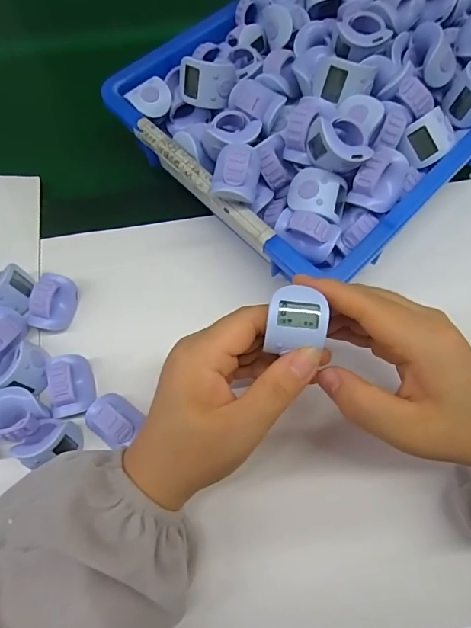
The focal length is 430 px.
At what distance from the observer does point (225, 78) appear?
0.313m

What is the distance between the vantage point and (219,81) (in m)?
0.311

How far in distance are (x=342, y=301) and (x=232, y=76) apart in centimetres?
20.4

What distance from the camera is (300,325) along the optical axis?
219mm

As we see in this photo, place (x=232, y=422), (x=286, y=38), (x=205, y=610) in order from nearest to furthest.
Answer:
1. (x=232, y=422)
2. (x=205, y=610)
3. (x=286, y=38)

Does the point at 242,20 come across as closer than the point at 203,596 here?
No

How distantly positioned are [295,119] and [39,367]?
24.3 centimetres

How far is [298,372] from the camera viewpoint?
21.7 centimetres

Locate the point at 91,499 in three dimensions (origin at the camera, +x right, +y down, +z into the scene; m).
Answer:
(-0.070, 0.090, 0.209)

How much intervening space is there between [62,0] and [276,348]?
174.8cm

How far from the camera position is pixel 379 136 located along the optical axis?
0.963 feet

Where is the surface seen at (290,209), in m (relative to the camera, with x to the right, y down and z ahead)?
(0.037, -0.070, 0.290)

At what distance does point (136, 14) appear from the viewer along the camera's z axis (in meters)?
1.447

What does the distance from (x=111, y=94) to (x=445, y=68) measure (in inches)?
9.62

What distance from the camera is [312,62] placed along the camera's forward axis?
0.313 m

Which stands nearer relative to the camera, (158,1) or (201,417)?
(201,417)

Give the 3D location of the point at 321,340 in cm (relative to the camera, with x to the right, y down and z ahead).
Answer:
(4.4, 1.3, 21.8)

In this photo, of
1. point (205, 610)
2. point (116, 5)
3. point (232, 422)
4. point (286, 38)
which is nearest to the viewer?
point (232, 422)

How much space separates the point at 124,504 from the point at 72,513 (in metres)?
0.024

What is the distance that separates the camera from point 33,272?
0.342 metres

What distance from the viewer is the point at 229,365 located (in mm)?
226

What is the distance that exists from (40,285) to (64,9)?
164.3 cm

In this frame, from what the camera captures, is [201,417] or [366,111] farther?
[366,111]
